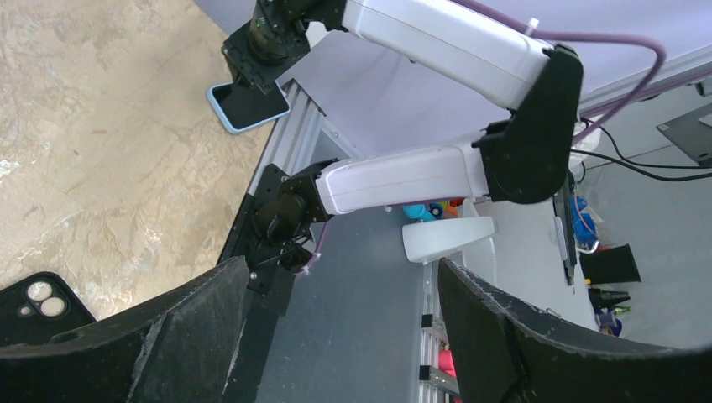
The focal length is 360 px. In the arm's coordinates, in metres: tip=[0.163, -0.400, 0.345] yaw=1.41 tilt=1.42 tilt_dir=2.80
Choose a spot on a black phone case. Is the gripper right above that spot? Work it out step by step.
Black phone case: at (25, 329)
Where the gripper would land: (75, 337)
Gap right in the picture: about -0.038 m
Gap up in the picture: about 0.002 m
Picture right, in the arm's axes = (cos(yaw), sin(yaw)) = (cos(1.41), sin(1.41)) = (0.160, 0.987)
Picture up, in the arm's axes = (-sin(yaw), cos(yaw)) = (-0.987, 0.160)
Move = gap right * picture right + gap up * picture up = -0.038 * (0.160, 0.987) + 0.002 * (-0.987, 0.160) = (-0.008, -0.037) m
Goal = tip + move = (0.163, -0.400) + (-0.008, -0.037) = (0.155, -0.437) m
Length of the move = sqrt((-0.008)^2 + (-0.037)^2) = 0.038 m
Lined up (within 0.02 m)? 0.038 >= 0.02, so no
